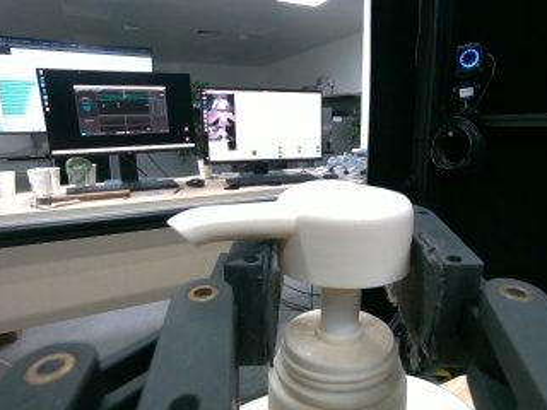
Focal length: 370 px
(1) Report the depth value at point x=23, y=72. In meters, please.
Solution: 3.806 m
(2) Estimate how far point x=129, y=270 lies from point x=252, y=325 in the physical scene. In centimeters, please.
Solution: 151.8 cm
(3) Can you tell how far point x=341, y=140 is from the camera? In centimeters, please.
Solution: 528.1 cm
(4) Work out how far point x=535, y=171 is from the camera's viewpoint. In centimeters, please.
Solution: 100.3 cm
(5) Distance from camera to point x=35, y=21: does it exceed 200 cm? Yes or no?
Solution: yes
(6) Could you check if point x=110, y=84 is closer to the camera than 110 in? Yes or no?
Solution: yes
